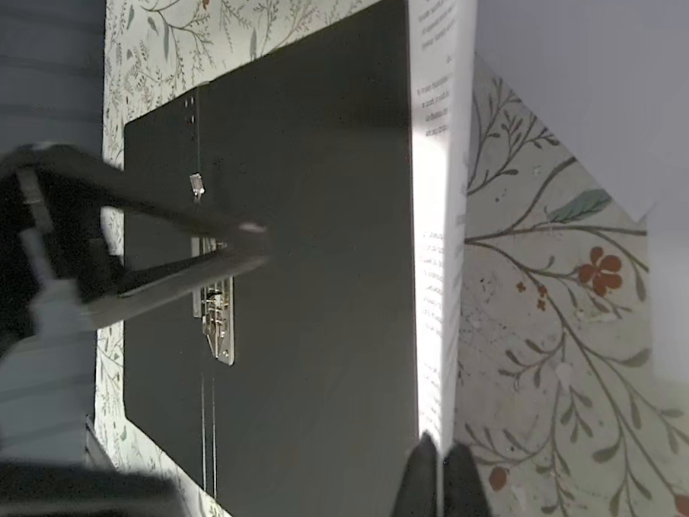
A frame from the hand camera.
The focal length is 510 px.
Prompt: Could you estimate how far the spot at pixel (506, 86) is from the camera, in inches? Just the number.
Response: 7.5

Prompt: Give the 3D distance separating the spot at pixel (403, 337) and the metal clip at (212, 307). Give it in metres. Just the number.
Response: 0.220

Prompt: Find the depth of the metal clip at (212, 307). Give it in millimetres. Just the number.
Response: 432

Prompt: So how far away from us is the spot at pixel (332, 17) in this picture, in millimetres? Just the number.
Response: 287

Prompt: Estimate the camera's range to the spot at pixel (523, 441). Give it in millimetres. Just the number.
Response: 199

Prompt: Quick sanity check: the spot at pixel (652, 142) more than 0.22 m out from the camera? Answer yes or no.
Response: no

